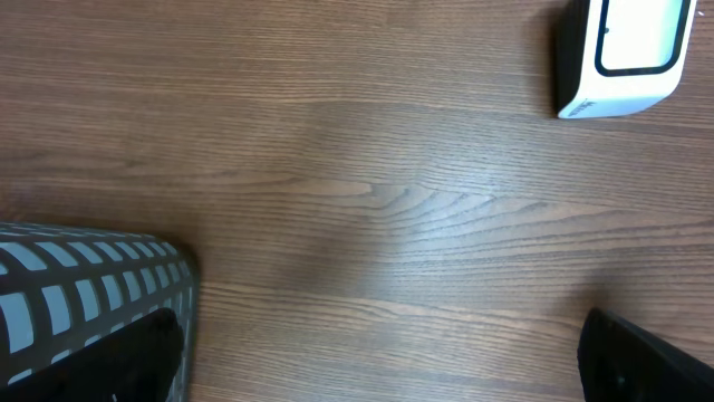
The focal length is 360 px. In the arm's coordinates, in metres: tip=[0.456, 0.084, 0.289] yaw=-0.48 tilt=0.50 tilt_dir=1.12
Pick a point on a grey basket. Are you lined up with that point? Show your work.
Grey basket: at (87, 278)
Where the gripper would land: (361, 245)
Error right in the picture ≈ -0.155 m
Error up in the picture ≈ -0.006 m
Picture right, in the arm's axes = (cos(yaw), sin(yaw)) = (cos(-0.48), sin(-0.48)) = (0.887, -0.462)
Picture up, in the arm's axes = (-sin(yaw), cos(yaw)) = (0.462, 0.887)
Move = error right × picture right + error up × picture up = -0.155 × (0.887, -0.462) + (-0.006) × (0.462, 0.887) = (-0.140, 0.066) m
Target = tip + move = (0.456, 0.084) + (-0.140, 0.066) = (0.316, 0.150) m
Length of the move = √((-0.140)² + 0.066²) = 0.155 m
Lined up (within 0.02 m)? 0.155 ≥ 0.02, so no
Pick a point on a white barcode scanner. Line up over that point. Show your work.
White barcode scanner: at (623, 37)
Where the gripper would land: (361, 245)
Error right in the picture ≈ 0.225 m
Error up in the picture ≈ 0.187 m
Picture right, in the arm's axes = (cos(yaw), sin(yaw)) = (cos(-0.48), sin(-0.48)) = (0.887, -0.462)
Picture up, in the arm's axes = (-sin(yaw), cos(yaw)) = (0.462, 0.887)
Move = error right × picture right + error up × picture up = 0.225 × (0.887, -0.462) + 0.187 × (0.462, 0.887) = (0.286, 0.062) m
Target = tip + move = (0.456, 0.084) + (0.286, 0.062) = (0.742, 0.146) m
Length of the move = √(0.286² + 0.062²) = 0.293 m
Already lined up (within 0.02 m)? 0.293 ≥ 0.02, so no
